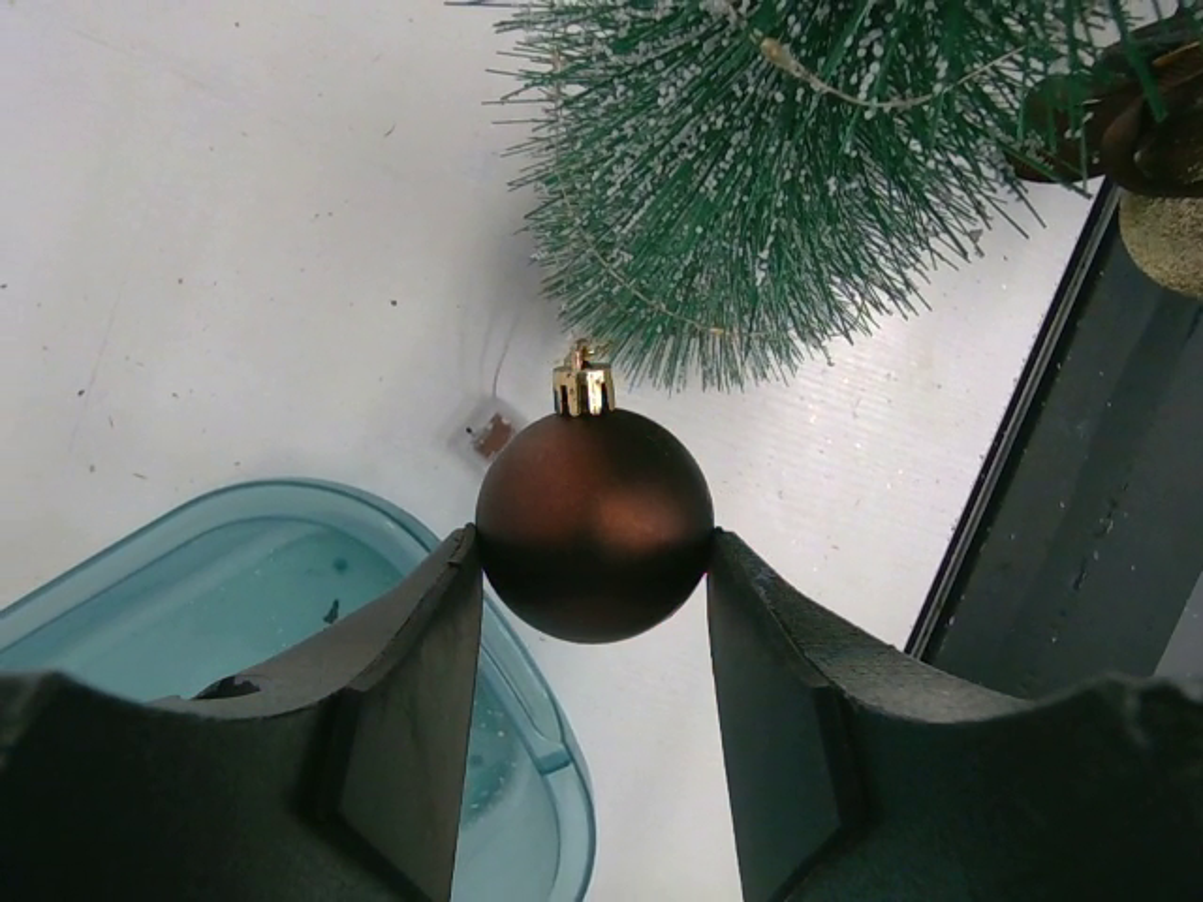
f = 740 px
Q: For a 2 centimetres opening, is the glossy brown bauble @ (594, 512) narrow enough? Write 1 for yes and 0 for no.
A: 0
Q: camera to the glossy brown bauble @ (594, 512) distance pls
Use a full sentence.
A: Relative to the camera, the glossy brown bauble @ (594, 512) sits at a depth of 12.9 centimetres.
